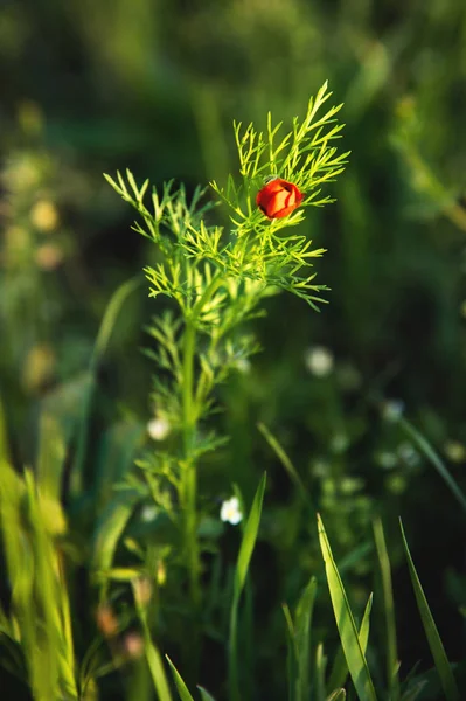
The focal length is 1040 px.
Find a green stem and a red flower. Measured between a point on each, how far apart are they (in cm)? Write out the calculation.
Green stem: pixel (189, 445), depth ≈ 37.2 cm
Red flower: pixel (278, 199), depth ≈ 30.7 cm
Offset across the image ≈ 8.4 cm
Depth offset = 37.2 - 30.7 = 6.5 cm
Distance = sqrt(offset across the image^2 + depth offset^2) = sqrt(8.4^2 + 6.5^2) = 10.6 cm
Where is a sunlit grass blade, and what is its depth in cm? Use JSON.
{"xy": [388, 612], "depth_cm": 36.9}
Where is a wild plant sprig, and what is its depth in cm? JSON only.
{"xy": [223, 290], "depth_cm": 38.0}
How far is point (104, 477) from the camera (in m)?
0.44
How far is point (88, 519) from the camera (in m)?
0.43
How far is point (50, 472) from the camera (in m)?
0.43
